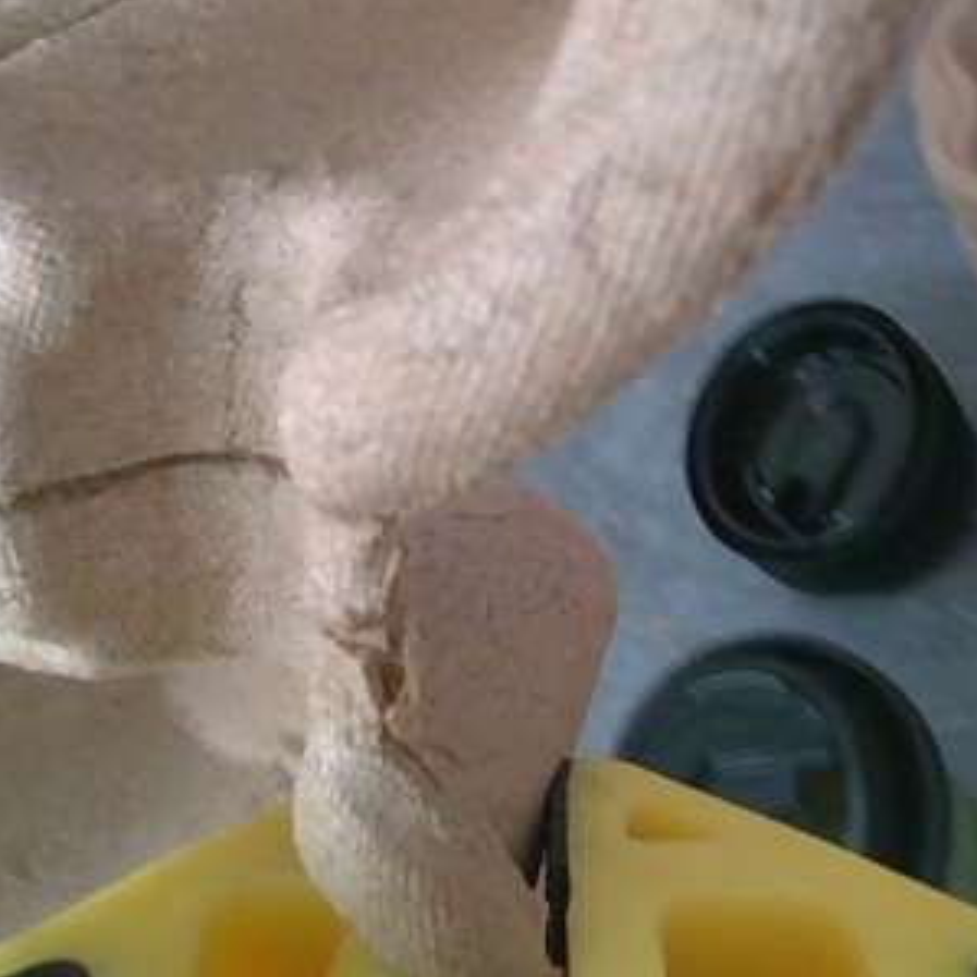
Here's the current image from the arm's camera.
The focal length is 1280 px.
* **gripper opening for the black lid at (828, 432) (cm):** 9
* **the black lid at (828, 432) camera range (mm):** 421
